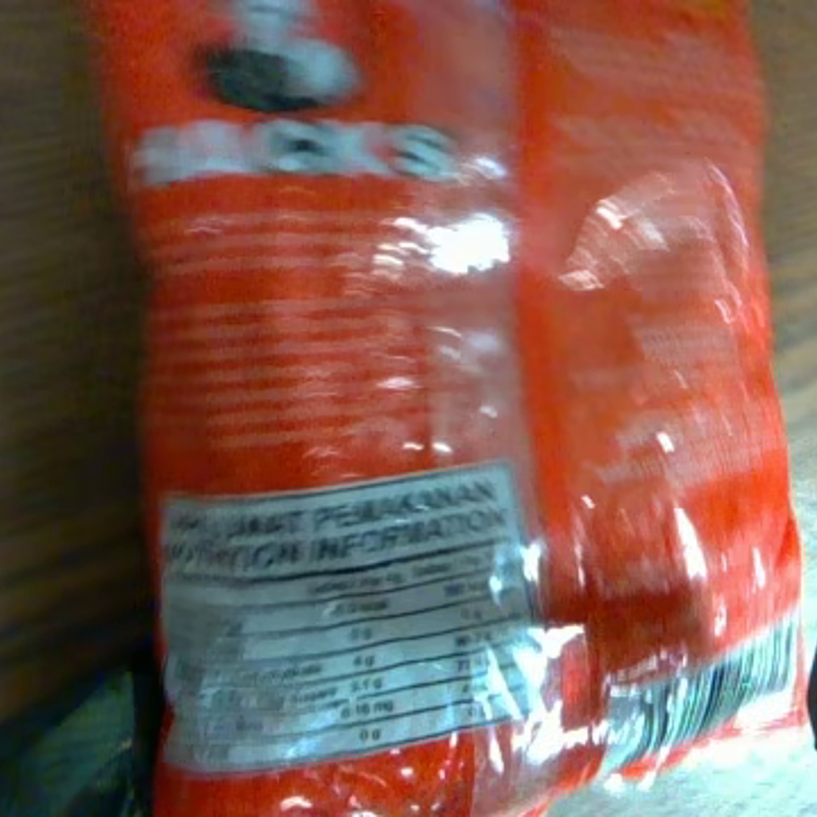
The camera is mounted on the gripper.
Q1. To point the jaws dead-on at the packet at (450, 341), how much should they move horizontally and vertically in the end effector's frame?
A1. 0.2 in left and 1.6 in up

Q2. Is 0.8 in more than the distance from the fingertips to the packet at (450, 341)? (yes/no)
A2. No

